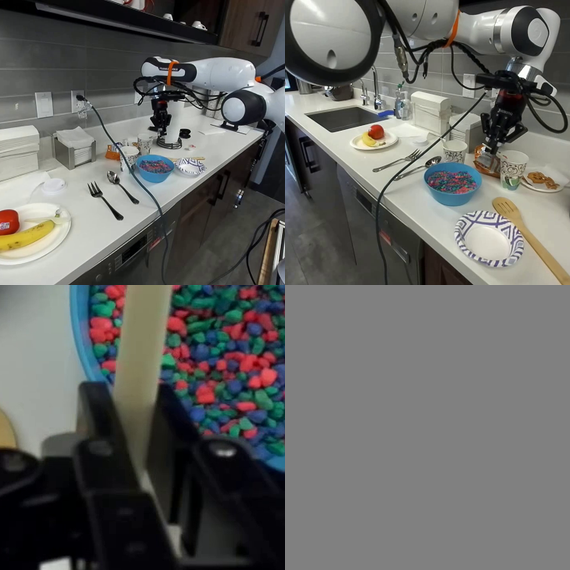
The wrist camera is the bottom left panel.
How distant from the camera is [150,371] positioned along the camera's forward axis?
15.8cm

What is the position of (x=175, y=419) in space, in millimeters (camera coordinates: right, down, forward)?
(7, -2, 150)

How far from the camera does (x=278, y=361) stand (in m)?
0.326

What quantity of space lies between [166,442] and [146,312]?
0.103 feet

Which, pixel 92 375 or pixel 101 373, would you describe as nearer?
pixel 92 375

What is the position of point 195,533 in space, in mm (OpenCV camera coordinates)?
(10, 22, 138)

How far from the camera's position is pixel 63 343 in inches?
13.00

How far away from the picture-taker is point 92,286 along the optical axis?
289 millimetres

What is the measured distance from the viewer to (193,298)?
31.9cm

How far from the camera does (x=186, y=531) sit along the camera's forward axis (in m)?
0.141

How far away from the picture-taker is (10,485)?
11.2cm

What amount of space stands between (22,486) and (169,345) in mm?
214

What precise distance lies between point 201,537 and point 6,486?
44mm

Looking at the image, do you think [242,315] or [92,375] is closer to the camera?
[92,375]

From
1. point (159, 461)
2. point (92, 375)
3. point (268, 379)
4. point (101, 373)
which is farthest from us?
point (268, 379)

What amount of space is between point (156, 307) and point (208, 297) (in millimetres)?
177

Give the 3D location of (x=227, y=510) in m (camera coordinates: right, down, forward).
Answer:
(0.014, 0.014, 0.113)

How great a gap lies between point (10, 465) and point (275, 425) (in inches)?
8.70

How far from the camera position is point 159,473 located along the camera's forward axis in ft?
0.512

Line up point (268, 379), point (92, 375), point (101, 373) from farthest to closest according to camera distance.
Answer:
point (268, 379), point (101, 373), point (92, 375)

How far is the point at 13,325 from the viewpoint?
1.055 feet

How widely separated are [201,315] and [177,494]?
0.195 m

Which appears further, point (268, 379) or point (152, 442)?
point (268, 379)
